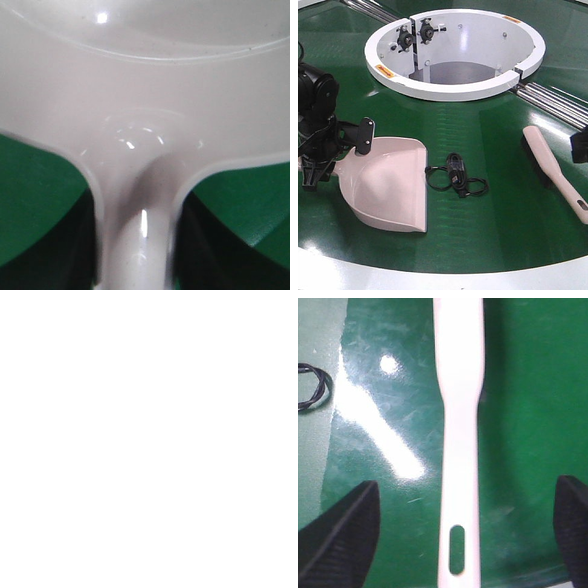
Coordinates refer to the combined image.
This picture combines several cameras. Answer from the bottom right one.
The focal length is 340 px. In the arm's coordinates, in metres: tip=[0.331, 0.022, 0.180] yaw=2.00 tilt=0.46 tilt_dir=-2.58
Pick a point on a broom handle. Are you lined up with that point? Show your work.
Broom handle: at (459, 402)
Going straight down, the gripper lands at: (472, 476)
Offset right in the picture ≈ -0.010 m
Offset up in the picture ≈ 0.052 m
Picture right, in the arm's axes = (cos(yaw), sin(yaw)) = (cos(2.00), sin(2.00)) = (-0.416, 0.909)
Picture up, in the arm's axes = (-sin(yaw), cos(yaw)) = (-0.909, -0.416)
Move = offset right * picture right + offset up * picture up = -0.010 * (-0.416, 0.909) + 0.052 * (-0.909, -0.416) = (-0.043, -0.031) m
Target = tip + move = (0.331, 0.022) + (-0.043, -0.031) = (0.288, -0.009) m
Length of the move = sqrt((-0.043)^2 + (-0.031)^2) = 0.053 m
Lined up (within 0.02 m)? 0.053 >= 0.02, so no
